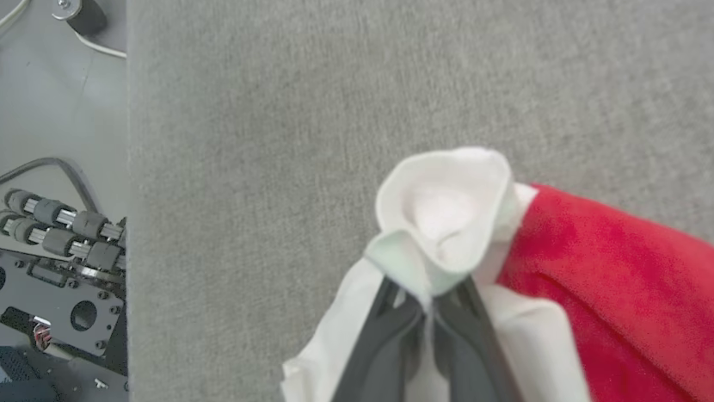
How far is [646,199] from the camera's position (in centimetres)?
9.9

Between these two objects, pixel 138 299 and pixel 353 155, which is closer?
pixel 353 155

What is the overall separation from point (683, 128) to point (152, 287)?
171mm

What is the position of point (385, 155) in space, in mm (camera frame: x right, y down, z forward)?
(9, -14, 130)

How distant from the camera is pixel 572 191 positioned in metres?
0.11

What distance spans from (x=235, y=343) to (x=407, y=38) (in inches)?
4.35

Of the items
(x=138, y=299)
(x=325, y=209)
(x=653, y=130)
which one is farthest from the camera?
(x=138, y=299)

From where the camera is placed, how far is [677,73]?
0.349 feet

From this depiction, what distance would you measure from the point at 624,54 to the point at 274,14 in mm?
120

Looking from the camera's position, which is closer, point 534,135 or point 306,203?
point 534,135

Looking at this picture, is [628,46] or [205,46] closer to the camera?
[628,46]

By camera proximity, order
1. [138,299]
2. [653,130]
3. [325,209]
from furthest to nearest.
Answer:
[138,299] > [325,209] > [653,130]

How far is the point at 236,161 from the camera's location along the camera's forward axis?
0.15 metres

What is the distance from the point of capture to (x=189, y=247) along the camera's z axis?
0.15 m

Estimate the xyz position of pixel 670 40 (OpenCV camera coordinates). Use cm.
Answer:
(9.0, -4.7, 11.0)

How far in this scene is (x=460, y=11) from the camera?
0.442 feet

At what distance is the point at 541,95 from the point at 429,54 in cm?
3.8

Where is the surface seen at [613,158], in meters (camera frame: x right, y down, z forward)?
(0.069, -0.012, 0.105)

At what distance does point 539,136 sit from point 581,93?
1.8cm

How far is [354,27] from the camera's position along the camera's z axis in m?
0.15

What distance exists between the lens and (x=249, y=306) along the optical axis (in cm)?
13.4

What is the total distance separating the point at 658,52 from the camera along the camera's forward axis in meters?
0.11

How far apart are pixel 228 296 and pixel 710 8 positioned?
170 mm
